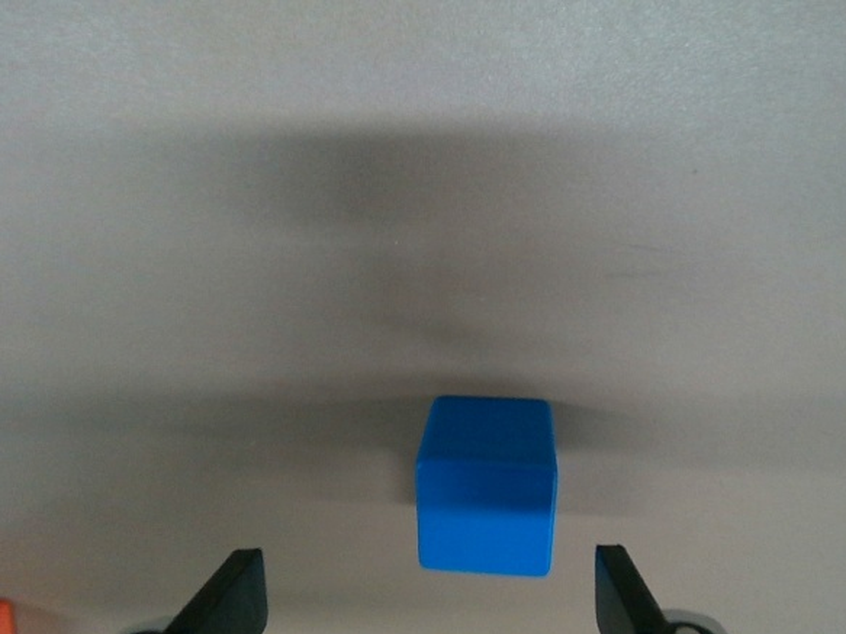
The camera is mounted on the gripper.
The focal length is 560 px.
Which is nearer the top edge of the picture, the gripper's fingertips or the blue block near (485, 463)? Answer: The blue block near (485, 463).
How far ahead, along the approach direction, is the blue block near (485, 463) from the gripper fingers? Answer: 0.034 m.
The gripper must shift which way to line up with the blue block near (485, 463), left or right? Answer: Right.
